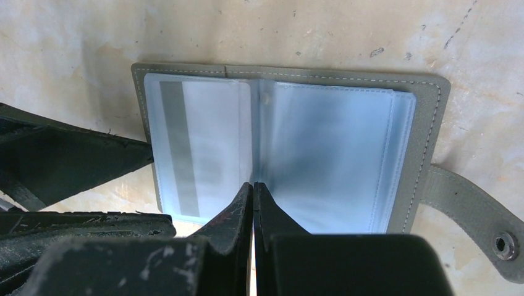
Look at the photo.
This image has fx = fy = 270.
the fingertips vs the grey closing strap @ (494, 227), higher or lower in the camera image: higher
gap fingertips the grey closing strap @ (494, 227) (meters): 0.110
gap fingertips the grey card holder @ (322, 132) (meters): 0.048
